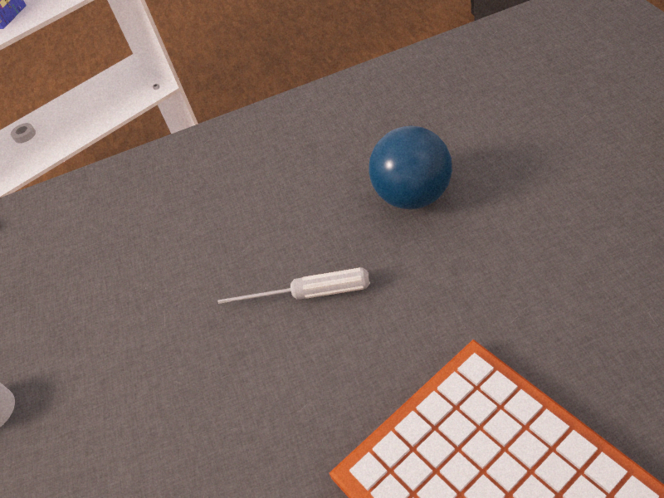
Distance of the ball at <410, 168> from the lens (inches)? Reply in plain English.
The ball at <410, 168> lies at roughly 19.4 inches from the camera.
What's the depth to pixel <315, 89> (inches)? Reply in plain English.
The distance from the camera to pixel <315, 89> comes out to 26.6 inches.
In the actual world, the screwdriver at <318, 285> is how far from the ball at <410, 168> (inches)? Reply in plain English.
The estimated distance from the ball at <410, 168> to the screwdriver at <318, 285> is 4.4 inches.
Measure how much further back pixel <195, 144> is relative to pixel <375, 162>. [inches] Reply in plain English.
From the viewpoint, pixel <195, 144> is farther than pixel <375, 162> by approximately 5.6 inches.
How much distance separates the camera from pixel <593, 75> (inches)? Reply in plain English.
The distance from the camera to pixel <593, 75> is 23.9 inches.
camera to the screwdriver at <318, 285> distance pls
[inches] Reply in plain English.
From the lens, the screwdriver at <318, 285> is about 19.2 inches away.
